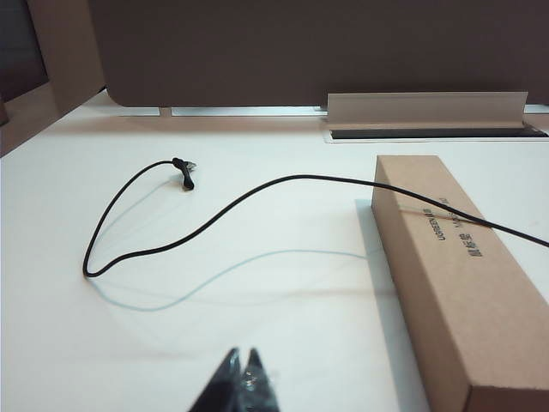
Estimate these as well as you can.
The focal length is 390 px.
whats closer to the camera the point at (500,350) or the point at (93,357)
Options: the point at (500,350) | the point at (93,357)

the point at (500,350)

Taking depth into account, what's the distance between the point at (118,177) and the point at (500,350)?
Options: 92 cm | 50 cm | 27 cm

50 cm

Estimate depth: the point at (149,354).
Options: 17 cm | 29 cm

29 cm

